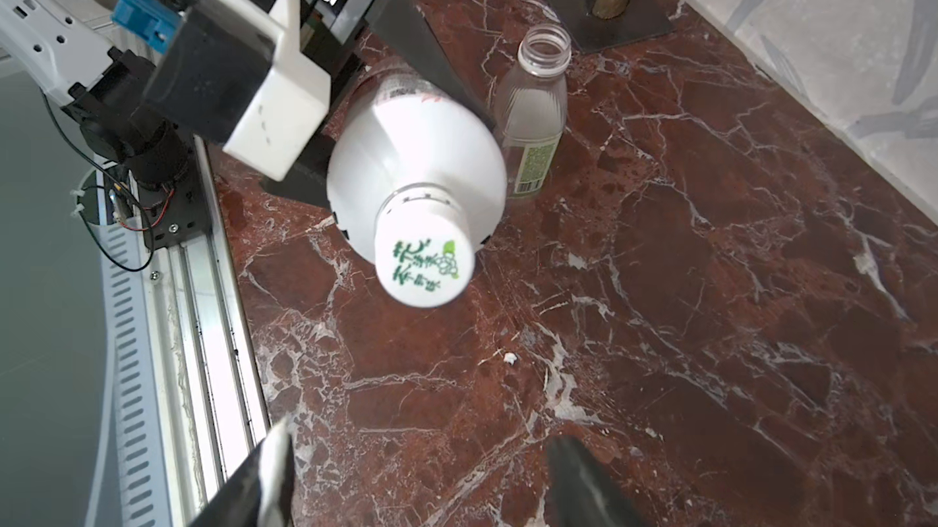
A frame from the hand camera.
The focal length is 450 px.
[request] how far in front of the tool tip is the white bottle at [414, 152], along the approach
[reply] about 8.8 cm
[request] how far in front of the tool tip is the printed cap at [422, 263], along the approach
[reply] about 4.6 cm
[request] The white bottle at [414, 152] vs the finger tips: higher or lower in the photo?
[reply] higher
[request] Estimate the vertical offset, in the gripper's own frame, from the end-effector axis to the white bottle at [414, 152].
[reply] up 3.1 cm
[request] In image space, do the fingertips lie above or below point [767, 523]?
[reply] above
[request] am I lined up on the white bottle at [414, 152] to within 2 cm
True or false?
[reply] false
